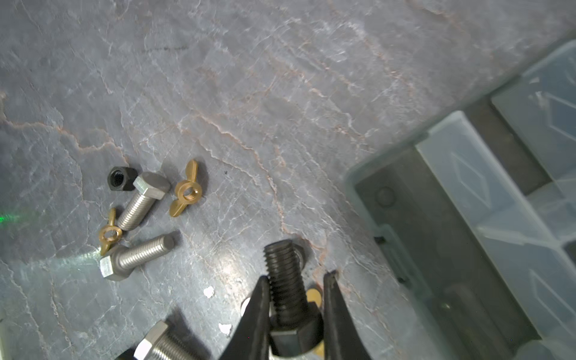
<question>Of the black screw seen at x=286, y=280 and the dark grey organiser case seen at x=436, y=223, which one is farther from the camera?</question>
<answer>Probably the dark grey organiser case.</answer>
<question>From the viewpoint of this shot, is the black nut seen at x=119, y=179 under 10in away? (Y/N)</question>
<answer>Y</answer>
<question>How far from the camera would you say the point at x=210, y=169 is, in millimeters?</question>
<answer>Close to 185mm.</answer>
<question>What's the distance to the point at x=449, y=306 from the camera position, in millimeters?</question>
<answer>Somewhere near 143mm.</answer>
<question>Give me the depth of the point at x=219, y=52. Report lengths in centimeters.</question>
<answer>Maybe 19.9cm.</answer>
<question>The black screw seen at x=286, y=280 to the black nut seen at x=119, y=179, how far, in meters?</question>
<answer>Around 0.197m, point to point.</answer>
